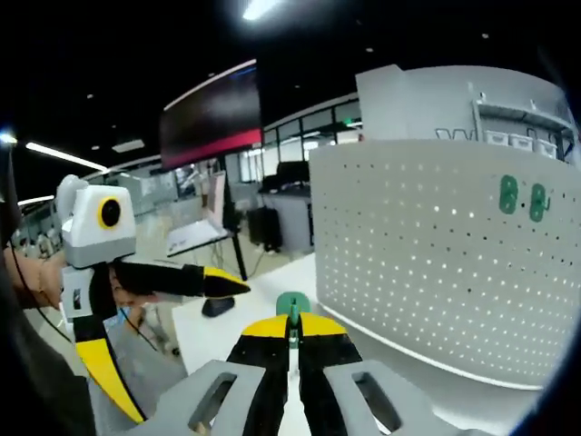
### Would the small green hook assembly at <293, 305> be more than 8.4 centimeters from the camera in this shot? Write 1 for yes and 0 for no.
1

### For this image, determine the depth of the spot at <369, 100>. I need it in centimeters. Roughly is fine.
Its depth is about 225 centimeters.

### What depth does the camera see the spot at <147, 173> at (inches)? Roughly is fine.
171 inches or so.

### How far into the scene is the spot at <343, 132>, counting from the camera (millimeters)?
About 3539 millimeters.

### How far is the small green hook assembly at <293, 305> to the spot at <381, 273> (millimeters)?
approx 225 millimeters

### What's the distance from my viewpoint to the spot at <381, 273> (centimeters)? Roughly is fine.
Close to 30 centimeters.

